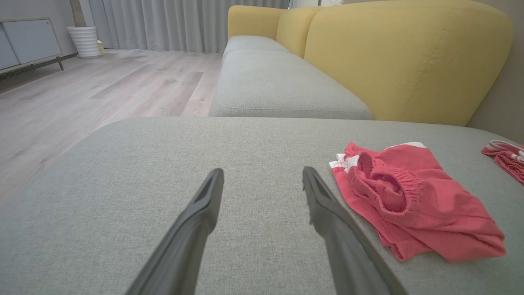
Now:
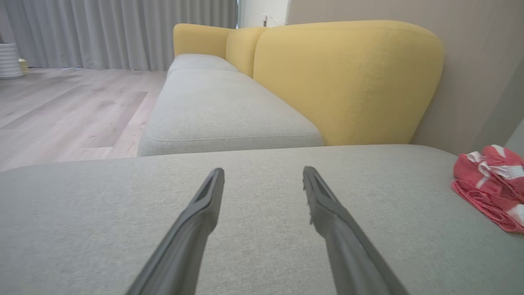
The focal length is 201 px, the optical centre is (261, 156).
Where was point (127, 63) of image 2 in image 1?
[184, 45]
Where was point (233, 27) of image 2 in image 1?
[285, 7]
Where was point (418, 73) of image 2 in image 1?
[481, 53]
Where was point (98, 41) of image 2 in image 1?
[161, 24]
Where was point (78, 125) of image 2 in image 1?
[149, 98]
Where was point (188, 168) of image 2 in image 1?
[259, 124]
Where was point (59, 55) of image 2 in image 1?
[128, 38]
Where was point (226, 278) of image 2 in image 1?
[295, 186]
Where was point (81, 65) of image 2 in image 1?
[146, 47]
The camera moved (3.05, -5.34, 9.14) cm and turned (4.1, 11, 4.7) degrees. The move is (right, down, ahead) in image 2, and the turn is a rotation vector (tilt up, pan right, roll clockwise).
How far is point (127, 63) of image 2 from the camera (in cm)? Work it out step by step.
Same point in image 1: (184, 45)
Lens distortion: small
With the camera's turn undone = (184, 45) rotated by (-4.1, -11, -4.7) degrees = (130, 62)
Shift in x = 130 - 127 = 3 px, too small to triangulate
Estimated depth ≈ 302.0 cm
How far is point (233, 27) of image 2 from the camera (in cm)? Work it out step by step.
Same point in image 1: (285, 7)
Lens distortion: small
With the camera's turn undone = (285, 7) rotated by (-4.1, -11, -4.7) degrees = (235, 28)
Shift in x = 235 - 233 = 2 px, too small to triangulate
Estimated depth ≈ 322.8 cm
